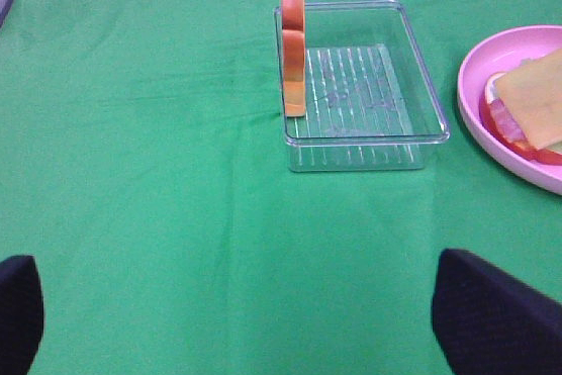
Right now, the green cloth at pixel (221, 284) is 27.1 centimetres from the gripper tips.
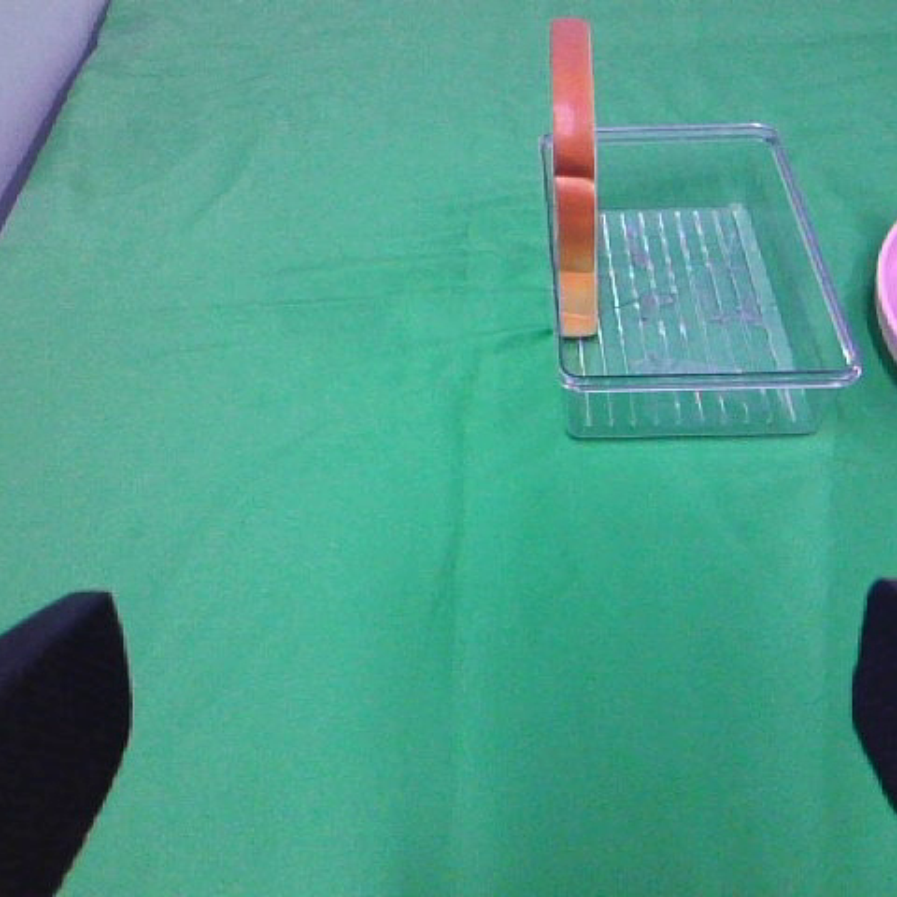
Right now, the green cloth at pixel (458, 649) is 27.0 centimetres from the gripper tips.
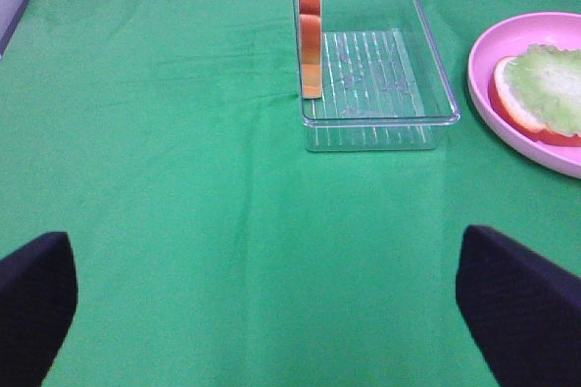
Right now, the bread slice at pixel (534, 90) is 41.7 centimetres from the gripper tips.
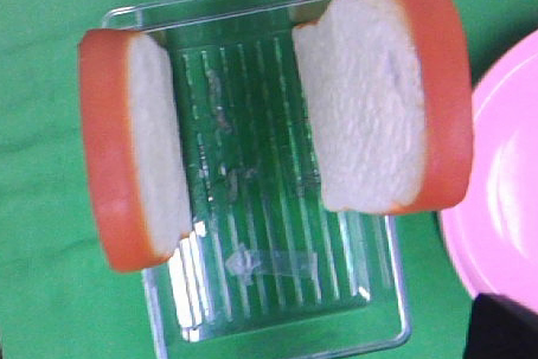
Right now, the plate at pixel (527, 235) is 29.4 centimetres from the gripper tips.
